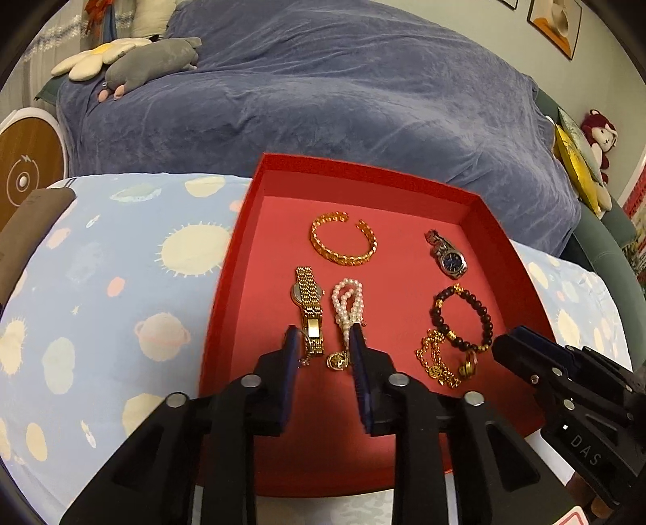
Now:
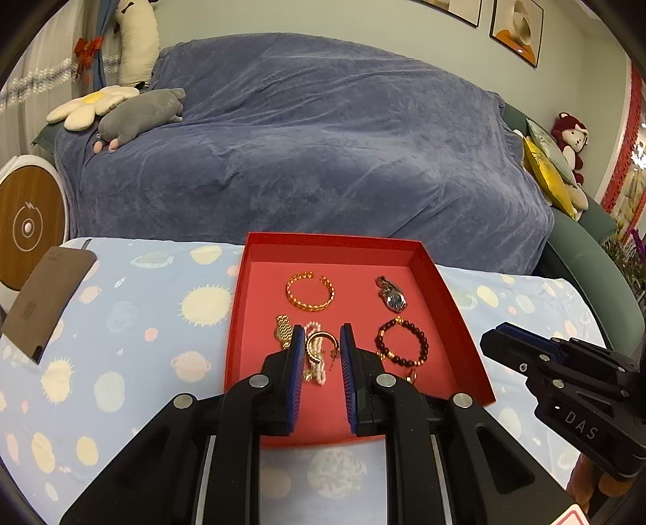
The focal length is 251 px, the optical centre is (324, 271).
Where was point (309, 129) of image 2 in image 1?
[336, 81]
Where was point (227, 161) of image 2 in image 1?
[242, 104]
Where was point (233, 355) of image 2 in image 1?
[224, 323]
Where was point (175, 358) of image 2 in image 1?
[141, 322]
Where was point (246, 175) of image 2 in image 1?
[263, 119]
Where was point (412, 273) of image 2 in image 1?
[466, 234]
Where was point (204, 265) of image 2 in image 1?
[199, 198]
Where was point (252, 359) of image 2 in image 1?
[252, 330]
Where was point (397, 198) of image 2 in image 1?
[430, 160]
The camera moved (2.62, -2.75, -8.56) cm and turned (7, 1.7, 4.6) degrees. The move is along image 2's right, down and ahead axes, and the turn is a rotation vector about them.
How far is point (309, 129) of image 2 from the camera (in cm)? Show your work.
Same point in image 1: (336, 81)
Lens distortion: too large to triangulate
Depth by eye ≈ 83.8 cm
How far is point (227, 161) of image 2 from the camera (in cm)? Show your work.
Same point in image 1: (242, 104)
Lens distortion: too large to triangulate
Depth by eye ≈ 66.0 cm
